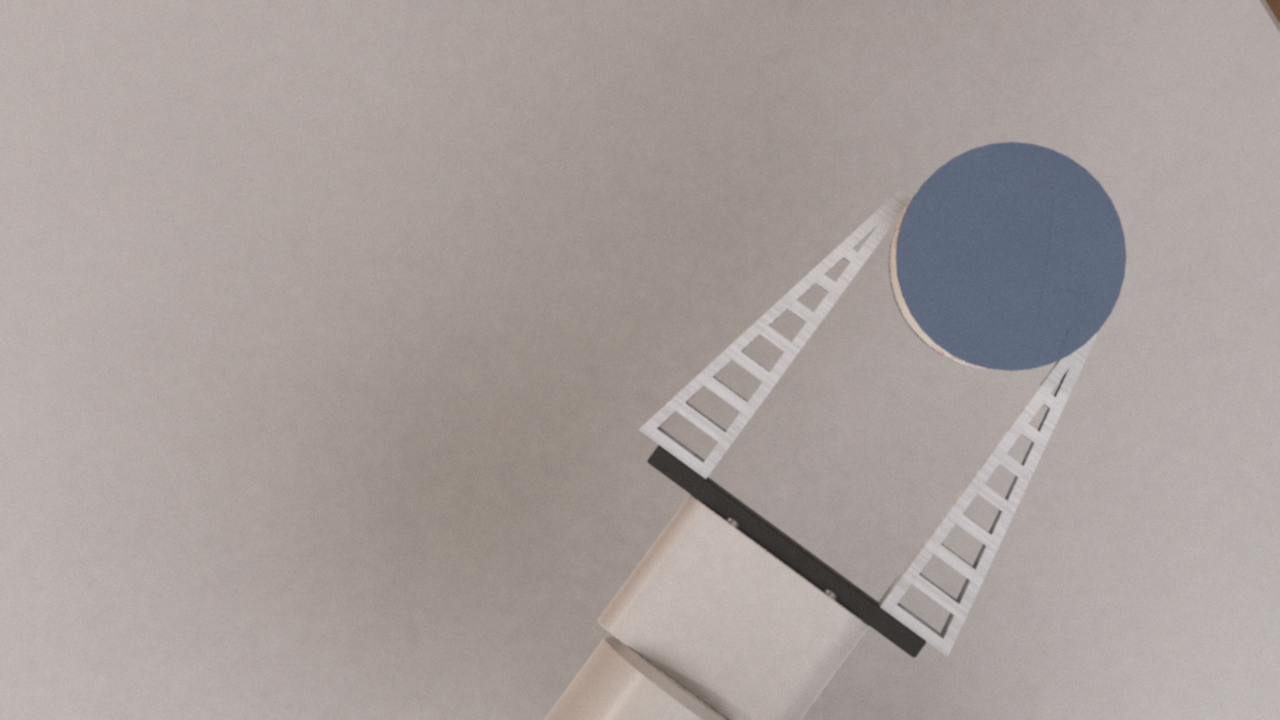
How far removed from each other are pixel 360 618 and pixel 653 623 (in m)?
0.255

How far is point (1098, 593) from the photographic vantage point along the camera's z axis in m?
1.410

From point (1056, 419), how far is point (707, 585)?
0.356 ft

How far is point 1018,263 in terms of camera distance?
1.119 m

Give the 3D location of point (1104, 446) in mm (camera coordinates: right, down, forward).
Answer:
(155, 29, 1413)

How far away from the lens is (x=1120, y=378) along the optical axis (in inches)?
55.70

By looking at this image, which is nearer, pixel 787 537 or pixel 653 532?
pixel 787 537

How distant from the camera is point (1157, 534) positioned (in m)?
1.410

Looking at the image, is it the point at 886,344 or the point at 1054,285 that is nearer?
the point at 1054,285

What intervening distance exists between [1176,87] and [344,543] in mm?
318

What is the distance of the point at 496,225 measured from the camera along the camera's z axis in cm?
143.0

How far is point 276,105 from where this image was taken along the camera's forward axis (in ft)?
4.716

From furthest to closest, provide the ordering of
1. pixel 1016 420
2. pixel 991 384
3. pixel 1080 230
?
pixel 991 384 > pixel 1016 420 > pixel 1080 230

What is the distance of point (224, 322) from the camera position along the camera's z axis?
4.701 feet

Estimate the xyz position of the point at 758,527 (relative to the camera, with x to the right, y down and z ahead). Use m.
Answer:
(0.033, 0.047, 1.189)

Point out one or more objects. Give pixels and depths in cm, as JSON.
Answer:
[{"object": "bottle", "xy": [1008, 257], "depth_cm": 111.9}]

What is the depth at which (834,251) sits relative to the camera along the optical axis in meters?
1.192

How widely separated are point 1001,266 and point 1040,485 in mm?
305
